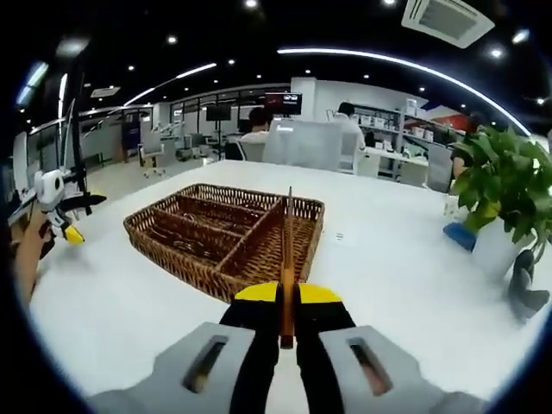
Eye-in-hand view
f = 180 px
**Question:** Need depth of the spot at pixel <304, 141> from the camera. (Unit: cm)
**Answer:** around 99.7 cm

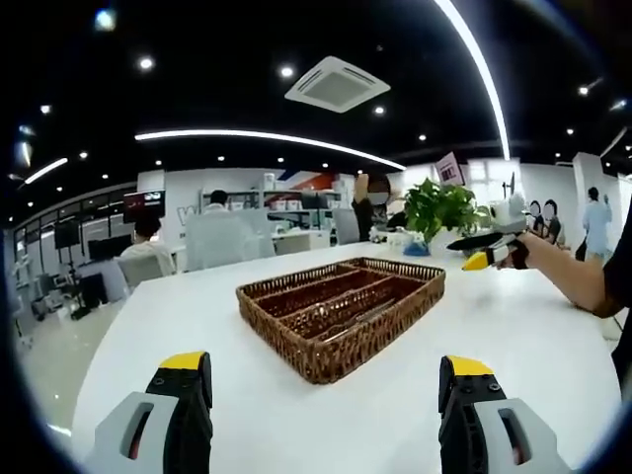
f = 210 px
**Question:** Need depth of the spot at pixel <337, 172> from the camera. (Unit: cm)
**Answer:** around 587.3 cm

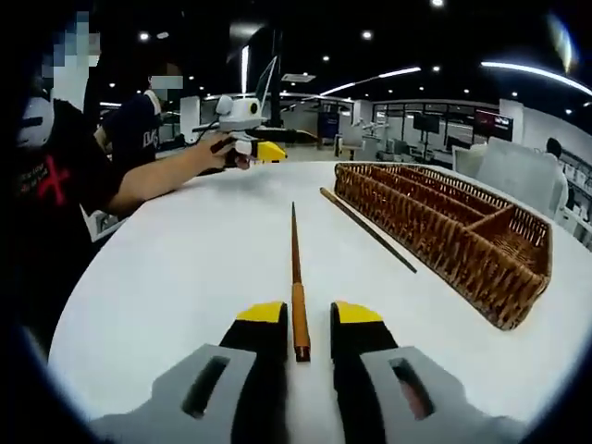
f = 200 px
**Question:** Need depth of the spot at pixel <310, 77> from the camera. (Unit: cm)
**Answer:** around 462.0 cm

